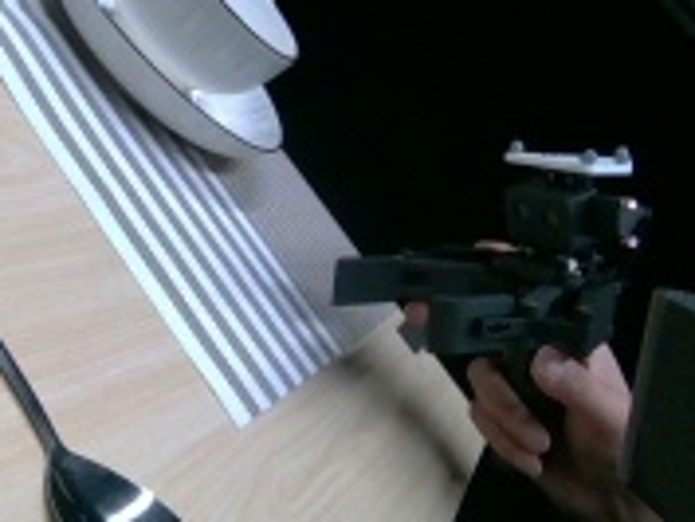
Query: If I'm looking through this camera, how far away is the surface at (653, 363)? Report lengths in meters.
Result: Approximately 0.102 m
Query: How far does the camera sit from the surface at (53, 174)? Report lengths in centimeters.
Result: Approximately 32.5 cm
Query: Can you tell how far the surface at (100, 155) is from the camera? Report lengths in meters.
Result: Approximately 0.370 m
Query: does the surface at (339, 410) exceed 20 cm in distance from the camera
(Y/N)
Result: Y
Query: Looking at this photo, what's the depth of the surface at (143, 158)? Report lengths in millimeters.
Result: Approximately 406 mm
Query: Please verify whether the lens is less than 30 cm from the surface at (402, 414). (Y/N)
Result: N
